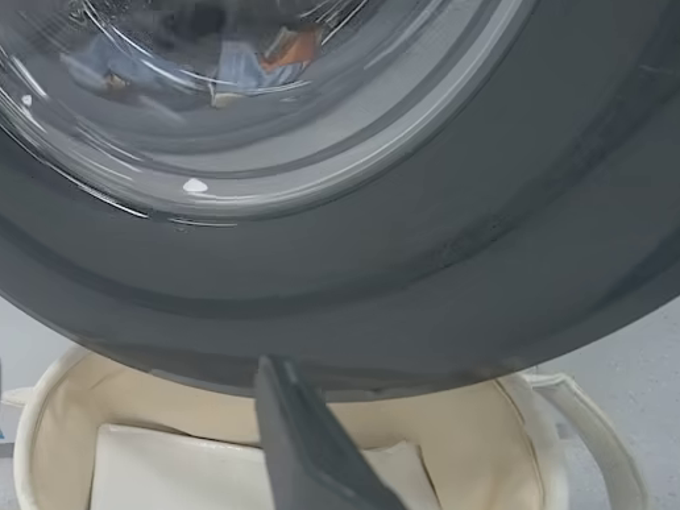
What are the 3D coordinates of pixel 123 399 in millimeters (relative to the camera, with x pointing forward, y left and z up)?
(480, 165, -113)

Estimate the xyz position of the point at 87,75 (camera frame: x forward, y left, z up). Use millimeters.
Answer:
(418, 166, 122)

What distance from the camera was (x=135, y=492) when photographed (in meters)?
0.453

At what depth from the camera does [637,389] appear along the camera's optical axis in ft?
2.315

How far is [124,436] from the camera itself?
18.84 inches

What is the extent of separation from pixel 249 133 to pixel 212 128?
25 mm

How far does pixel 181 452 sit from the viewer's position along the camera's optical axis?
0.496 metres

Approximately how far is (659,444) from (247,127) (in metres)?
0.474

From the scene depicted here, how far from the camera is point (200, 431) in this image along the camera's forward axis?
519mm

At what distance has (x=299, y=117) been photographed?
1.432ft

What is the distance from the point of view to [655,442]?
65.8 cm

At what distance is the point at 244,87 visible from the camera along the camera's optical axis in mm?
441

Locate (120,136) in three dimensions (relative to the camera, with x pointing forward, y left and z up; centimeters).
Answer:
(41.8, 14.3, 8.0)

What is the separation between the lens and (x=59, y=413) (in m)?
0.421
